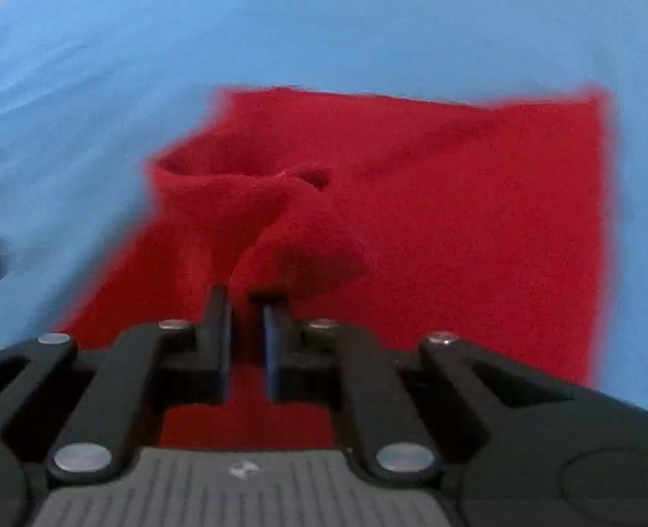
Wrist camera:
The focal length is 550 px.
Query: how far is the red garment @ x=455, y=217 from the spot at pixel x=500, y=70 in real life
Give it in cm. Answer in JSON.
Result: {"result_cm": 19.6}
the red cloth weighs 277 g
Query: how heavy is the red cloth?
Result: 277 g
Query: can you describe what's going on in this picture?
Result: a black and grey gripper is pinching a piece of red cloth, which bunches up into folds near the jaws. the rest of the cloth lies fairly flat on a light blue fabric surface. the picture is a bit blurry.
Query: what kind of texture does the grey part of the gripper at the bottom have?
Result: ridged, with raised lines
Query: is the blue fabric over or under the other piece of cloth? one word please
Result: under
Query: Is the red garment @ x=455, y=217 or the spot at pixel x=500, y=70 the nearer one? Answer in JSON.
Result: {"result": "red garment @ x=455, y=217"}
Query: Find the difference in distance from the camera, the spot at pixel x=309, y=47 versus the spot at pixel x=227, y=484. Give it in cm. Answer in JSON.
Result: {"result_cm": 35.4}
